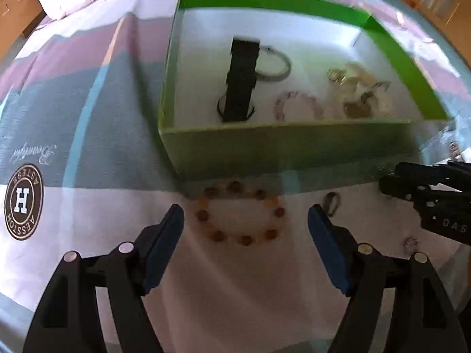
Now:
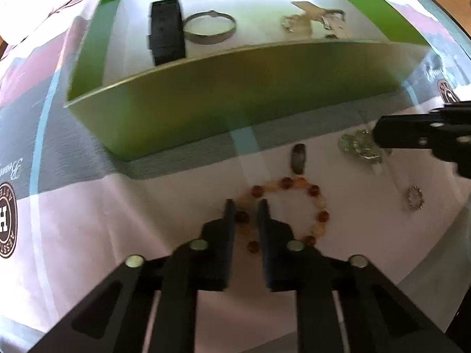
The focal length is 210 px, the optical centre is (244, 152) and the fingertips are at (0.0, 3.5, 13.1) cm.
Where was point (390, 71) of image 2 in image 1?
[412, 137]
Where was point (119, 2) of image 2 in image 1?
[182, 15]
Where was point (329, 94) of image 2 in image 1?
[363, 153]
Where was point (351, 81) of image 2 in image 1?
[381, 144]
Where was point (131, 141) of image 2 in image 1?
[200, 168]
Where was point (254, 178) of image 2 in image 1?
[295, 214]
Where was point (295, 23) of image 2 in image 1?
[343, 82]
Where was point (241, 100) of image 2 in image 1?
[294, 151]
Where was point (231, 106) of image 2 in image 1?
[284, 153]
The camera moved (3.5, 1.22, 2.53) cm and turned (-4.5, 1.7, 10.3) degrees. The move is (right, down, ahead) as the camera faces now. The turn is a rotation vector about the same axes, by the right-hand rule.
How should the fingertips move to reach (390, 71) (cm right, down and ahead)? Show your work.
In image 1: (412, 137)
Lens distortion: too large to triangulate
Depth by eye ≈ 13.6 cm
Right of the camera ≈ 12.3 cm
Down from the camera ≈ -6.8 cm
Offset = (right, down, depth) − fingertips = (12.3, -6.8, 13.6) − (0.0, 3.5, 13.1) = (12.3, -10.3, 0.5) cm
Between the fingers? no
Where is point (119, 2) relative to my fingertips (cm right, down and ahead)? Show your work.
In image 1: (182, 15)
Lens distortion: too large to triangulate
Depth by eye ≈ 15.4 cm
Right of the camera ≈ -13.8 cm
Down from the camera ≈ -16.6 cm
Offset = (right, down, depth) − fingertips = (-13.8, -16.6, 15.4) − (0.0, 3.5, 13.1) = (-13.8, -20.1, 2.3) cm
Between the fingers? no
